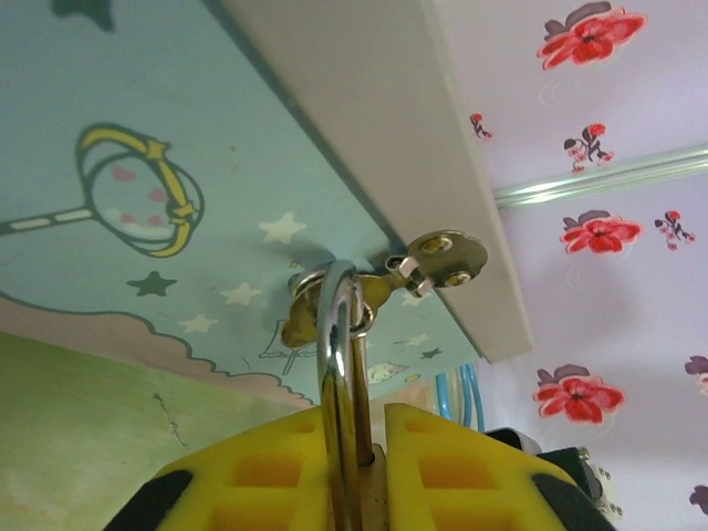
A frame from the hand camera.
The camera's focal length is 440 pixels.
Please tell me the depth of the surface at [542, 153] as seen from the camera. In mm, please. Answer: That's 724 mm.
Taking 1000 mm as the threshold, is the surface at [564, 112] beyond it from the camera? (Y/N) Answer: N
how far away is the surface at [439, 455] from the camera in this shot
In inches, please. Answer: Approximately 2.7 in.
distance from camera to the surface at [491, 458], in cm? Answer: Close to 6.9 cm.
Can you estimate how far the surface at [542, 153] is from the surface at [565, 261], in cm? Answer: Somewhere around 18.7 cm.
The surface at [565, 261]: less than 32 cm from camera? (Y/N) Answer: N
